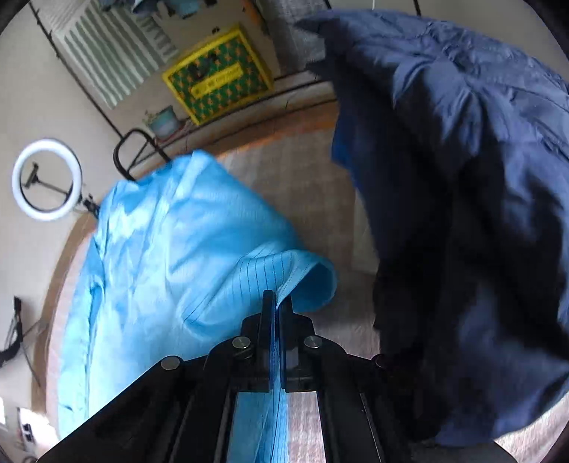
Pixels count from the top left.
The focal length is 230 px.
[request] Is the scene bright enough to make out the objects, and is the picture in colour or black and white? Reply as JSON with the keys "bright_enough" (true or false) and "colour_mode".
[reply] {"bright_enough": true, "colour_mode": "colour"}
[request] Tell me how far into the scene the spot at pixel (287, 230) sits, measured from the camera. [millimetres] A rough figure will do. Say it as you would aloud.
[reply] Two hundred seven millimetres.
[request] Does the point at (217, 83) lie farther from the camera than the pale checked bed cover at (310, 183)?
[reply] Yes.
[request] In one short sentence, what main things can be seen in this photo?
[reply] A light blue garment, a dark navy cloth, a black gripper, a white ring-shaped object and a yellow-edged box are in view.
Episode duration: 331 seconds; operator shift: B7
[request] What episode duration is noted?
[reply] 331 seconds
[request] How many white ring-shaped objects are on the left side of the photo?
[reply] Just one.
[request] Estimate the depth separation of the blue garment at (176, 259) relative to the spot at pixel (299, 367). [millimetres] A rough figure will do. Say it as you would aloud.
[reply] One hundred seventy-three millimetres.
